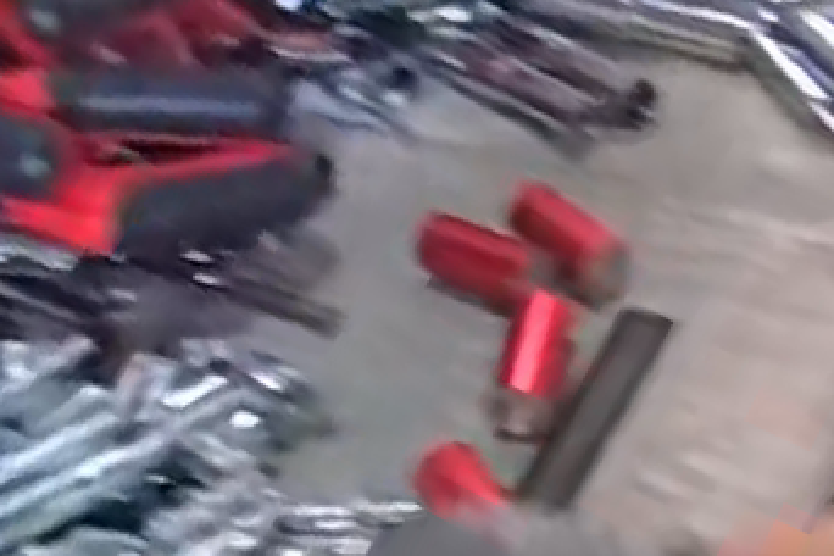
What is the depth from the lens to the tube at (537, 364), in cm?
62.8
